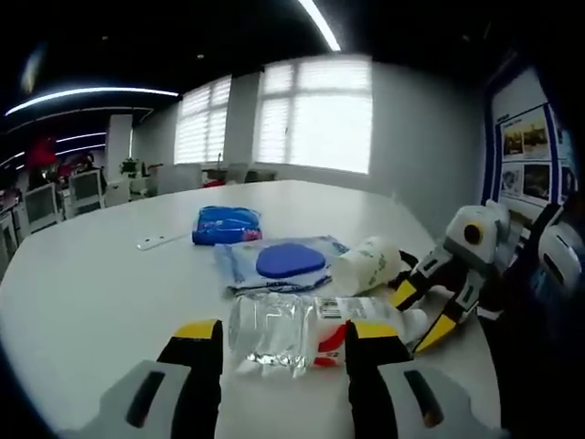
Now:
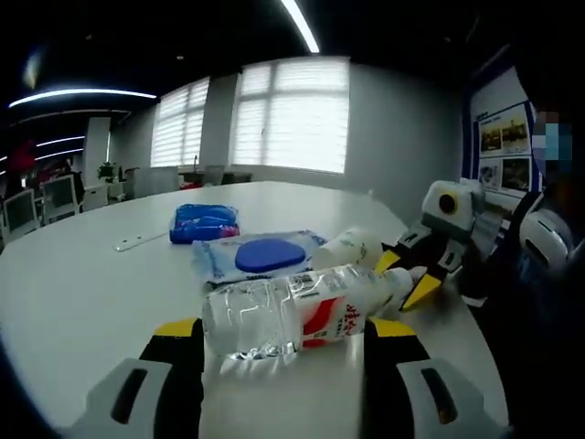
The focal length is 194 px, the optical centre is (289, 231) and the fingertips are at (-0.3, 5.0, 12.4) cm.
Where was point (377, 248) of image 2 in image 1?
[395, 257]
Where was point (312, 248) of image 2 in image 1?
[332, 256]
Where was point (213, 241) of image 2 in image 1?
[235, 245]
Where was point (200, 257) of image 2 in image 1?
[222, 261]
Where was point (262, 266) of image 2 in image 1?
[283, 272]
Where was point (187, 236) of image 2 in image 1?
[210, 238]
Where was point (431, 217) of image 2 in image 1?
[454, 243]
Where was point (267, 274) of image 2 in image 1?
[286, 281]
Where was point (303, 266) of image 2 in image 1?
[323, 273]
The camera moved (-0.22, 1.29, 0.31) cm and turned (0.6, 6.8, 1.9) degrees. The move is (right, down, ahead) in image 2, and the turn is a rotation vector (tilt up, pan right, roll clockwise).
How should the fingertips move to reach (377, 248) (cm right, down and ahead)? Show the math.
Match in image 1: (395, 257)
Lens distortion: too large to triangulate
Estimated depth ~ 24.3 cm
Right of the camera ~ 11.8 cm
Down from the camera ~ 2.2 cm
Offset = (right, down, depth) - fingertips = (11.8, 2.2, 24.3) - (-0.3, 5.0, 12.4) = (12.1, -2.8, 11.9) cm
Between the fingers? no
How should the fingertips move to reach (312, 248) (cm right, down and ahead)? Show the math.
Match in image 1: (332, 256)
Lens distortion: small
With the camera's turn undone = (332, 256) rotated by (-0.6, -6.8, -1.9) degrees = (309, 257)
Shift in y = 257 - 248 = 9 px, too small to triangulate
Estimated depth ~ 31.4 cm
Right of the camera = (x - centre x) * depth / focal length = (312 - 289) * 31.4 / 194 = 3.7 cm
Down from the camera = (y - centre y) * depth / focal length = (248 - 231) * 31.4 / 194 = 2.8 cm
Offset = (right, down, depth) - fingertips = (3.7, 2.8, 31.4) - (-0.3, 5.0, 12.4) = (4.0, -2.2, 19.0) cm
Between the fingers? no
